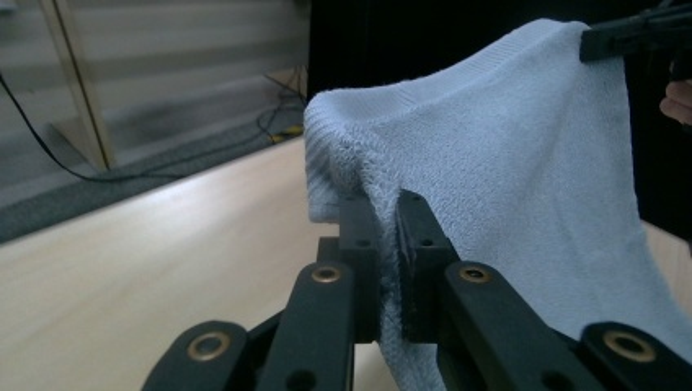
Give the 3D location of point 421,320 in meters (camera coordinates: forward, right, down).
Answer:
(0.082, 0.018, 0.029)

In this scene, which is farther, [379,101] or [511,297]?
[379,101]

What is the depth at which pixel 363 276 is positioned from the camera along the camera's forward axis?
0.262 feet

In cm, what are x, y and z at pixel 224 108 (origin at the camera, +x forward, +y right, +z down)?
(195.6, -67.4, -48.5)

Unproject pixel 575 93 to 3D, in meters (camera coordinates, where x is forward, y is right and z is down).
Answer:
(0.253, 0.165, -0.074)

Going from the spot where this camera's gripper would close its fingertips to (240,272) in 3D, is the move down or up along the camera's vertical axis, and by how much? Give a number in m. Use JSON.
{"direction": "down", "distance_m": 0.067}

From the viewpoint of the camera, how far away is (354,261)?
8.1 centimetres

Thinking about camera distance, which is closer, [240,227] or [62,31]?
[240,227]

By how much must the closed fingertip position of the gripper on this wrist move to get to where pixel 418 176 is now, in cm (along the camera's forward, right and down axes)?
(4.4, 2.3, -1.6)

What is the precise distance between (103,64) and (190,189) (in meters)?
1.133

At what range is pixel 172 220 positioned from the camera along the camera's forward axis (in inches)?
14.80

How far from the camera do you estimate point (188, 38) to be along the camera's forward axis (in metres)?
1.415

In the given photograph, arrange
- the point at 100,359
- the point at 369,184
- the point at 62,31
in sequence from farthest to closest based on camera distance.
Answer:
the point at 62,31
the point at 100,359
the point at 369,184

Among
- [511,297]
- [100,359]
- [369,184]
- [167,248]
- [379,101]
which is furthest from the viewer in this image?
[167,248]

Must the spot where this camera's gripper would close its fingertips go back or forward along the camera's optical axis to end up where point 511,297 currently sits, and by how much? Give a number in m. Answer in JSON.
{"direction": "back", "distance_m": 0.050}

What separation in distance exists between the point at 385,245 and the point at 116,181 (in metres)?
1.541

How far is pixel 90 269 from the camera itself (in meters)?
0.316

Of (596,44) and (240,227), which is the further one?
(240,227)

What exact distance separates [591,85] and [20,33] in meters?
1.404

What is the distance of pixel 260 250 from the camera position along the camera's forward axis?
1.203 feet

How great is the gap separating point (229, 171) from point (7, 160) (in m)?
1.252

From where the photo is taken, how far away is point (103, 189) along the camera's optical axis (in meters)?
1.306

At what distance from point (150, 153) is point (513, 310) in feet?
5.665

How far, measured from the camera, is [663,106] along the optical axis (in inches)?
12.59

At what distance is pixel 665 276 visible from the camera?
431 mm

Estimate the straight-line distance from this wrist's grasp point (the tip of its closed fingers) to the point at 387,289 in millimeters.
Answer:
26

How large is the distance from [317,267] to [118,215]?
37.5 cm
